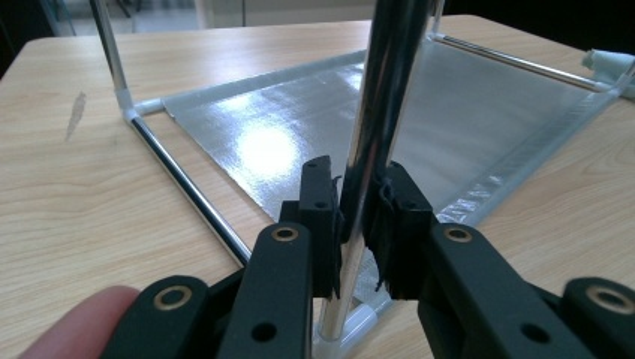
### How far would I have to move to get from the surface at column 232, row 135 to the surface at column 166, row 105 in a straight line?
Around 8 cm.

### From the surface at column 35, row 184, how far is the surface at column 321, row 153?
My estimate is 20 cm.

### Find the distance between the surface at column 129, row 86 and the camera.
About 34 cm from the camera.

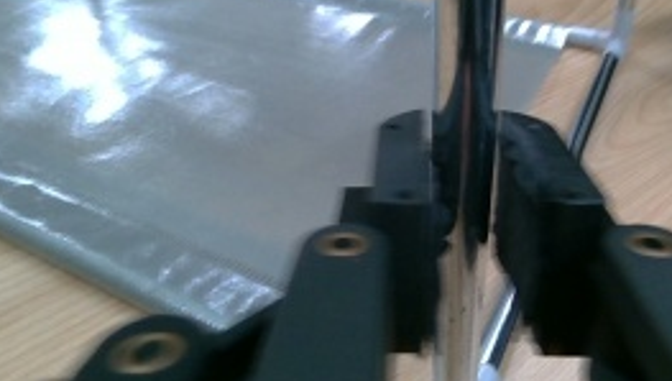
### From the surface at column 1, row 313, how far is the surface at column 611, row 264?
My estimate is 20 cm.

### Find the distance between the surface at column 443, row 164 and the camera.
About 9 cm from the camera.

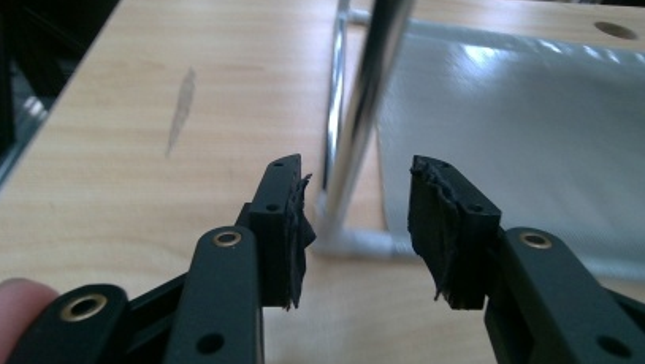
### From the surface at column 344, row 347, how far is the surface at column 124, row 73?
My estimate is 23 cm.

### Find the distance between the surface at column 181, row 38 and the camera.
About 28 cm from the camera.

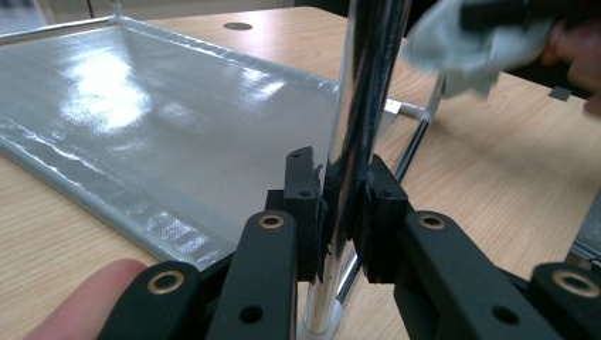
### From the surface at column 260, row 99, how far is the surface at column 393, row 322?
My estimate is 24 cm.

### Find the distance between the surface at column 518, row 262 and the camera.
About 19 cm from the camera.

